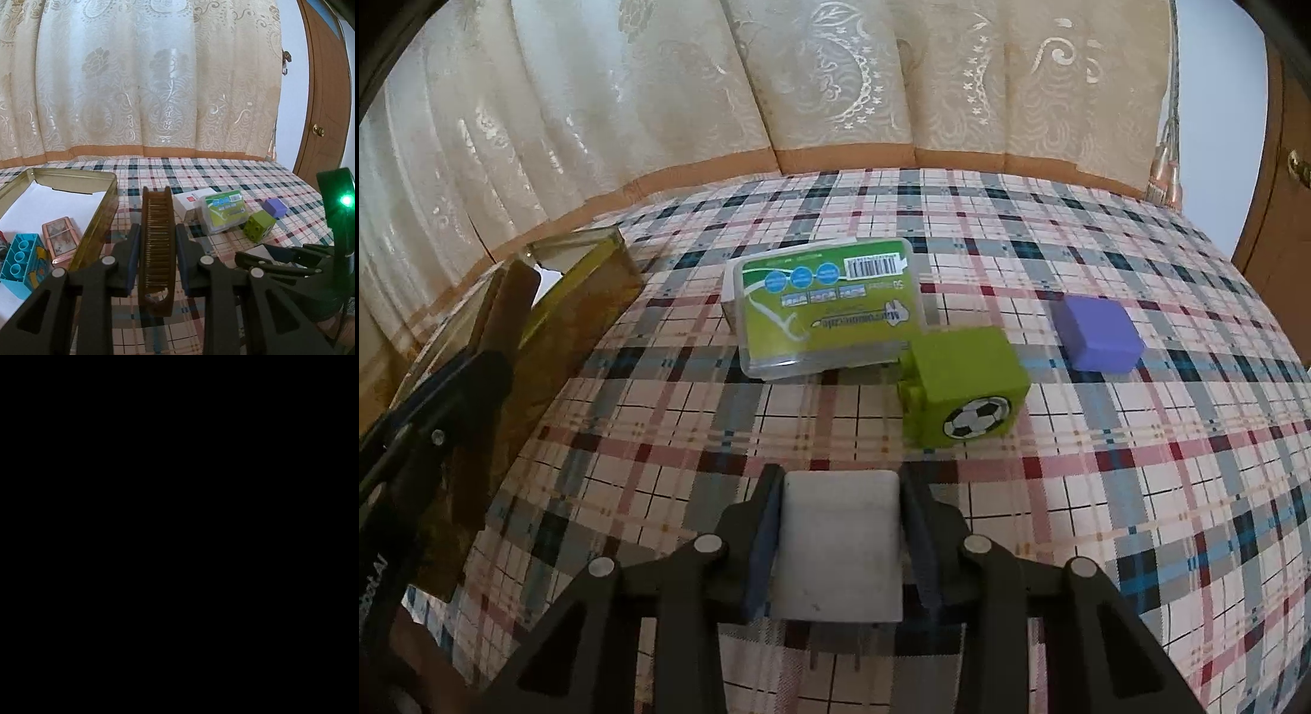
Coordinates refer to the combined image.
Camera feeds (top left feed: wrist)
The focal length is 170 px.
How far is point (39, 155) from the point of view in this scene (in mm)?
349

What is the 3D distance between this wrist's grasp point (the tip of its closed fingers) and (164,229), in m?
0.019

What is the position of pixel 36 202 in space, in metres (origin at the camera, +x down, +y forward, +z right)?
(0.040, 0.211, -0.242)

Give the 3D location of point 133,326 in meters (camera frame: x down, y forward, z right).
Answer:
(0.133, 0.101, -0.035)

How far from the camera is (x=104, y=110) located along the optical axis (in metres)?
0.365

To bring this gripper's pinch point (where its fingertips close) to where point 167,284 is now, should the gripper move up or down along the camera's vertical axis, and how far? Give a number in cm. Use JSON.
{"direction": "down", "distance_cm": 2.3}

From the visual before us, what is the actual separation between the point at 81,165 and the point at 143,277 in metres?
0.378

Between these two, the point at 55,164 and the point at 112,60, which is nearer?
the point at 112,60

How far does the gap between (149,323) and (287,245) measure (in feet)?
0.762

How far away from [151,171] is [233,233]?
0.230 meters

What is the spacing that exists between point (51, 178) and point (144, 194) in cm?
23.7

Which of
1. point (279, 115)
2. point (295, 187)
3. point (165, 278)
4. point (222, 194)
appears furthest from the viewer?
point (279, 115)

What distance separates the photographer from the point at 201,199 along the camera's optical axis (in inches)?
8.94

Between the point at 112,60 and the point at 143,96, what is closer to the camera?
the point at 112,60

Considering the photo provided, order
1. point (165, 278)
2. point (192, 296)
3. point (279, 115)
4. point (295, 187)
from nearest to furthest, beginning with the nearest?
point (192, 296), point (165, 278), point (295, 187), point (279, 115)

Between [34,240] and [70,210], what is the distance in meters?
0.111

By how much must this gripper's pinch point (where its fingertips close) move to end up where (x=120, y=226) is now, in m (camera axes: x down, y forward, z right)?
(0.027, 0.089, -0.064)

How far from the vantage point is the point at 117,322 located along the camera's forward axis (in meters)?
0.101

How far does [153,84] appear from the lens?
0.367 metres

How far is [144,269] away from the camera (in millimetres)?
90

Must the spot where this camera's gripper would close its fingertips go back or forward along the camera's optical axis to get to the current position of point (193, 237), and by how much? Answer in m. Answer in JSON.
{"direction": "forward", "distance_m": 0.092}

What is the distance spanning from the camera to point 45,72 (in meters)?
0.247

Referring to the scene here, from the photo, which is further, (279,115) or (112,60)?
(279,115)

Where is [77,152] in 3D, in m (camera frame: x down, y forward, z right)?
(-0.073, 0.402, -0.274)

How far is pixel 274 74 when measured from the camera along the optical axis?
0.400m

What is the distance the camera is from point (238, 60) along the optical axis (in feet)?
1.201
